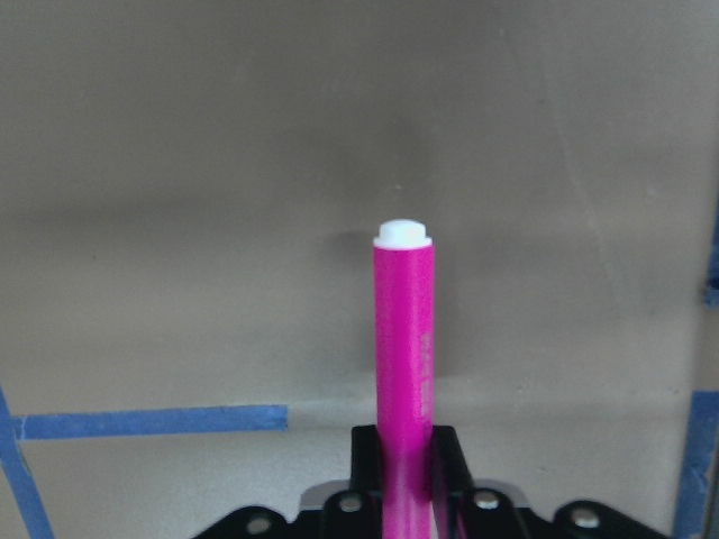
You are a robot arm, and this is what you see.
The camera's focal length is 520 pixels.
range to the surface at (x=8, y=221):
16 cm
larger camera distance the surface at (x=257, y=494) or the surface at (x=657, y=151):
the surface at (x=257, y=494)
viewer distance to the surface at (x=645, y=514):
19 cm
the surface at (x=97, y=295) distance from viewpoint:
17 cm
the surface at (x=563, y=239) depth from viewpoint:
16 cm
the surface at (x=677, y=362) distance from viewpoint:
17 cm
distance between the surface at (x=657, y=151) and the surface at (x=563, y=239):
3 cm
